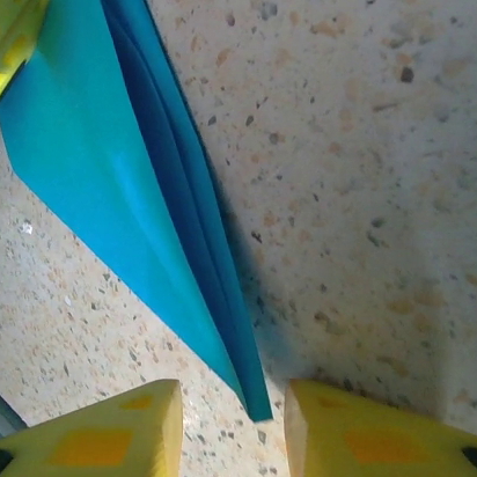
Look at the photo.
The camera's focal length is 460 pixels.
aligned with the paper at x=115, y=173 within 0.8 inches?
No.

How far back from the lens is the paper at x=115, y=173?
Approx. 4.4 inches.

